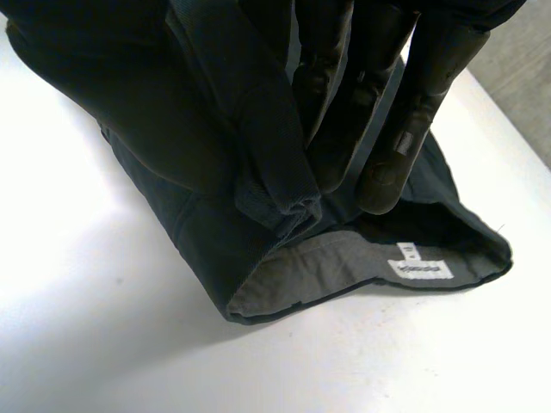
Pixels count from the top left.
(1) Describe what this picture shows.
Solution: A black robotic hand with several fingers reaches down over a dark garment with a grey-lined waistband and a pale tag, lying on a white surface.
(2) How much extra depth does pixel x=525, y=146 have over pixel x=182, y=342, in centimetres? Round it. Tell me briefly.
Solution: Roughly 43 cm.
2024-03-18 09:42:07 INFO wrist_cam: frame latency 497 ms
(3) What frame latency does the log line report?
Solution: The log line reports a frame latency of 497 ms.
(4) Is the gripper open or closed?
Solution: The black robotic hand looks mostly closed, with a fold of the dark fabric between its thumb and fingers.
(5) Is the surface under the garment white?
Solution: Yes, the garment is on a white surface.
